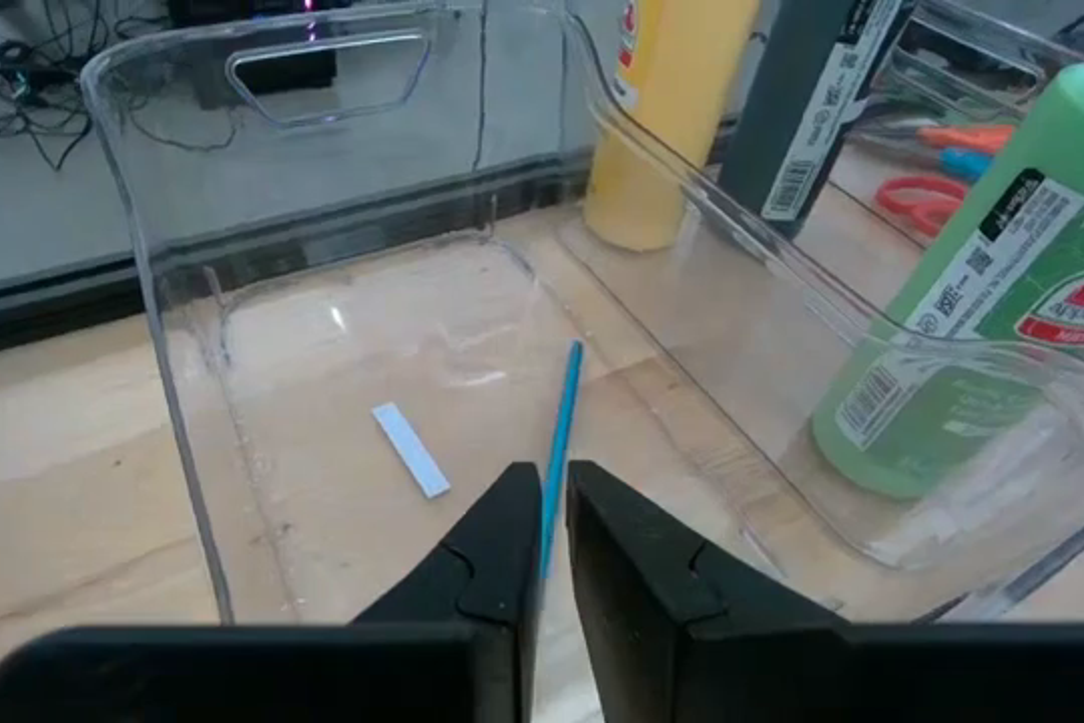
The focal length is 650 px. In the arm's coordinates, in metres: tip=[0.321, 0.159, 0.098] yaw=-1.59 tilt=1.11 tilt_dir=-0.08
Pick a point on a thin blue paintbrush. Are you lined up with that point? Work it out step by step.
Thin blue paintbrush: pixel (567, 402)
Where the gripper would land if lowered straight down: (477, 692)
Offset right in the picture: about 0.034 m
Offset up in the picture: about 0.107 m
Picture right, in the arm's axes = (cos(yaw), sin(yaw)) = (cos(-1.59), sin(-1.59)) = (-0.019, -1.000)
Picture up, in the arm's axes = (-sin(yaw), cos(yaw)) = (1.000, -0.019)
Move = offset right * picture right + offset up * picture up = 0.034 * (-0.019, -1.000) + 0.107 * (1.000, -0.019) = (0.106, -0.036) m
New position = tip + move = (0.321, 0.159) + (0.106, -0.036) = (0.427, 0.123) m
Distance to move = sqrt(0.106^2 + (-0.036)^2) = 0.112 m
Lined up (within 0.02 m)? 0.112 >= 0.02, so no
